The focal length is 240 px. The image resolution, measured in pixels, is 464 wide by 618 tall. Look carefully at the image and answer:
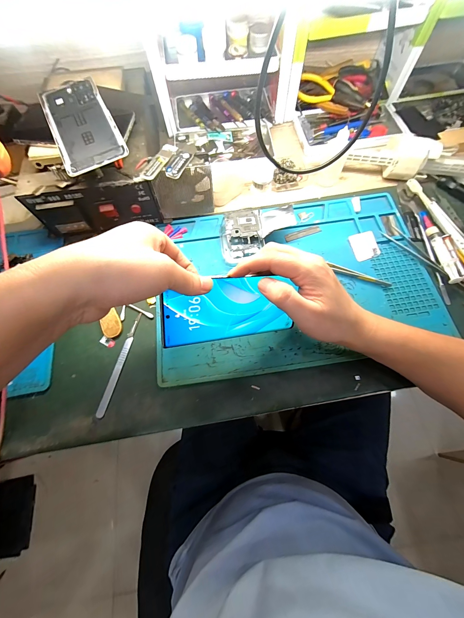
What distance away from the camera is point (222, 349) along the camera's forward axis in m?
0.306

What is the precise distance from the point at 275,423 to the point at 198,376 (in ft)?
2.561

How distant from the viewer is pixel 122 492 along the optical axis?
87.0 centimetres

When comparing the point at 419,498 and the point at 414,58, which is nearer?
the point at 414,58

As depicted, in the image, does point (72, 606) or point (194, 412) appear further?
point (72, 606)

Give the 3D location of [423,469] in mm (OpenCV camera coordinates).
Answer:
(706, 594, 890)

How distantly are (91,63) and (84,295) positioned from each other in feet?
1.775

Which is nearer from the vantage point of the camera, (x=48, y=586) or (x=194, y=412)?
(x=194, y=412)

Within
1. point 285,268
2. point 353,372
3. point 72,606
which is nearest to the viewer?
point 285,268

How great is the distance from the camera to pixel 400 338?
0.761ft

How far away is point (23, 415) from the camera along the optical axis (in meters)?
0.281

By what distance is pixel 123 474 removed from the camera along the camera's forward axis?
897mm

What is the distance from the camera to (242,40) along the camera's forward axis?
15.18 inches

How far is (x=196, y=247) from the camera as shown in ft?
1.187

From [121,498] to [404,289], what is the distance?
3.554 ft

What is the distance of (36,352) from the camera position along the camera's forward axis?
0.505 feet

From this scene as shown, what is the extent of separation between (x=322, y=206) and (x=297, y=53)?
0.773ft

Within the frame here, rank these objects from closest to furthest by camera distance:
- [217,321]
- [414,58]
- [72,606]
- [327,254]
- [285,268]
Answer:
[285,268] < [217,321] < [327,254] < [414,58] < [72,606]

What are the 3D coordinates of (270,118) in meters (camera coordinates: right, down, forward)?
(0.070, -0.348, 0.440)

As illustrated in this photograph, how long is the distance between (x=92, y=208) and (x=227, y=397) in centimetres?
30.2

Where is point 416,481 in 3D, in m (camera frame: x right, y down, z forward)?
(0.673, 0.629, 0.880)

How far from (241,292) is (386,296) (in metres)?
0.212

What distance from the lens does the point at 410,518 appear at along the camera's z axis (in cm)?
83.3
